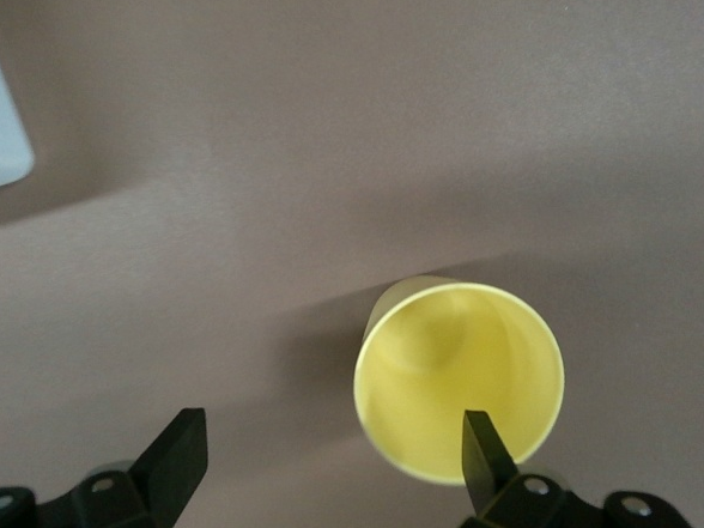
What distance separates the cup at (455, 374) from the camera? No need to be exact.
Maybe 235 millimeters.
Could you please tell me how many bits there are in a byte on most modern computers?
Eight bits.
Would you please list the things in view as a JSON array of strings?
["yellow cup", "black gripper fingers", "partly visible pale blue object", "greyish-brown surface"]
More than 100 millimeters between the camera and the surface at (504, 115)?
yes
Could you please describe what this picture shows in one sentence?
A yellow cup, seen from above, sits on a plain greyish-brown surface near two black gripper fingers, with part of a pale blue object at the left edge.
